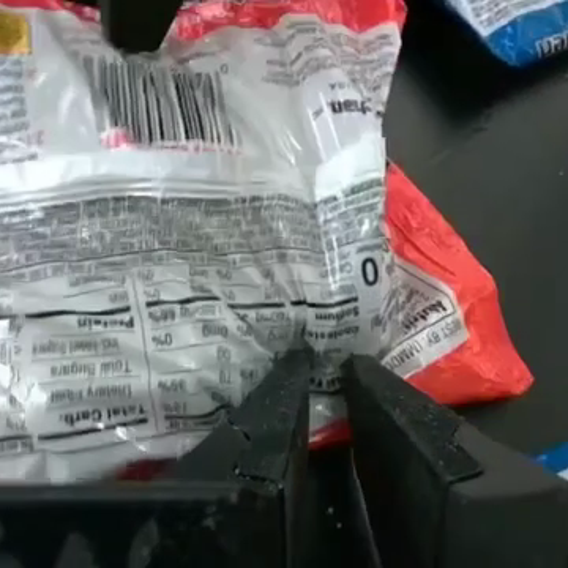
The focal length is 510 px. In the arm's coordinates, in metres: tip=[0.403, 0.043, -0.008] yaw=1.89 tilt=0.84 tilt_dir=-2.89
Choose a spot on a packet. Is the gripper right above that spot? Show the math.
Packet: at (125, 221)
Where the gripper would land: (329, 378)
Gap right in the image ≈ -0.041 m
Gap up in the image ≈ 0.020 m
Image right, in the arm's axes = (cos(yaw), sin(yaw)) = (cos(1.89), sin(1.89)) = (-0.314, 0.949)
Image up, in the arm's axes = (-sin(yaw), cos(yaw)) = (-0.949, -0.314)
Move = gap right × image right + gap up × image up = -0.041 × (-0.314, 0.949) + 0.020 × (-0.949, -0.314) = (-0.006, -0.045) m
Target = tip + move = (0.403, 0.043) + (-0.006, -0.045) = (0.397, -0.002) m
Distance to move = √((-0.006)² + (-0.045)²) = 0.045 m
Lined up (within 0.02 m)? 0.045 ≥ 0.02, so no
